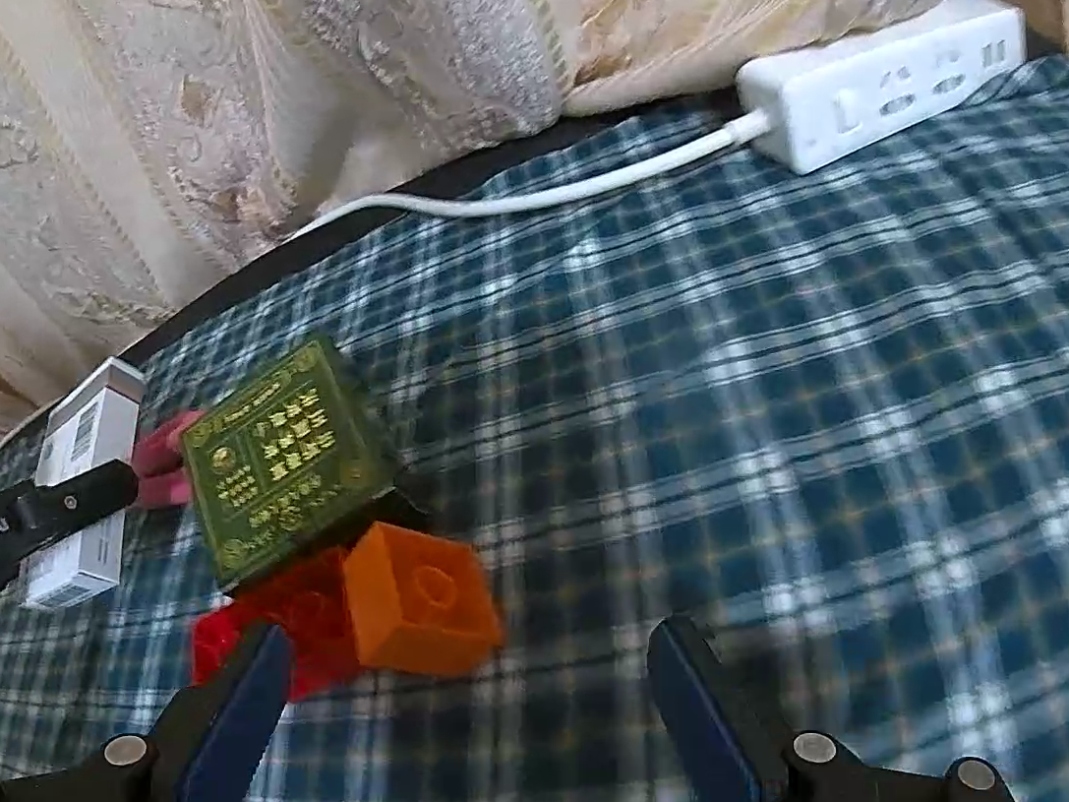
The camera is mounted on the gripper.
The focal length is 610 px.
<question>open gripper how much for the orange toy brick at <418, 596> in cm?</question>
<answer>3.8 centimetres</answer>
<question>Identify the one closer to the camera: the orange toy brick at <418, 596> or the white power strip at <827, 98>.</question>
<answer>the orange toy brick</answer>
